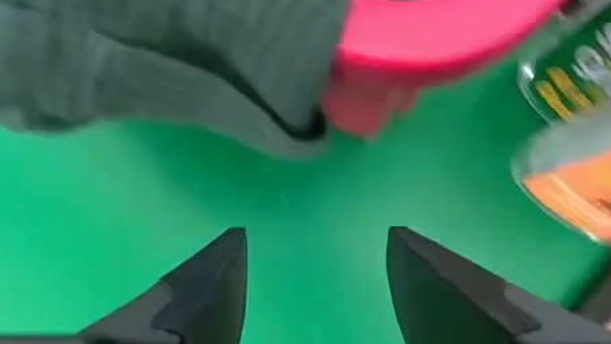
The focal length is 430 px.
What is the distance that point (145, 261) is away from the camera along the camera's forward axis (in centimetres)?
31.4

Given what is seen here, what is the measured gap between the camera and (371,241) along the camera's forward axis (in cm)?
31.2

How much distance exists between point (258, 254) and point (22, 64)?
219 mm

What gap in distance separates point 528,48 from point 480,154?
0.262ft

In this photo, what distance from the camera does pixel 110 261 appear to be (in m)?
0.314

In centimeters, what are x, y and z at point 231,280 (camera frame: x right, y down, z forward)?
(-1.5, 2.2, 8.8)

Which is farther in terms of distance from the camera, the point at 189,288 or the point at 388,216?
the point at 388,216

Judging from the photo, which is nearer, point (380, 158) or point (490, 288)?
point (490, 288)

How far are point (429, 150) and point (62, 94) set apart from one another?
25.4 centimetres

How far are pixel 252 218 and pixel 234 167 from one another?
0.040 m

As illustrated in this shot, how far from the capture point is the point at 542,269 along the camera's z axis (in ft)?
0.998

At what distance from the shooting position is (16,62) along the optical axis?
11.9 centimetres

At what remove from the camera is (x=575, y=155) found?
0.250 metres

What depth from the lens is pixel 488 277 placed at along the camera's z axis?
0.267 feet

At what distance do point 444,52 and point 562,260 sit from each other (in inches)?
9.89

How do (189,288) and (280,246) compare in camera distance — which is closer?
(189,288)

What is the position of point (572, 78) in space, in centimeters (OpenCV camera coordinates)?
(16.4, -5.8, 27.8)

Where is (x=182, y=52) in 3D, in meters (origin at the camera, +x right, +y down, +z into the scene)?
(-0.037, -0.036, 0.129)

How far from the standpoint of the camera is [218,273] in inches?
3.07

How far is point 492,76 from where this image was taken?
1.083ft

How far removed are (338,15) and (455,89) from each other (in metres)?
0.241
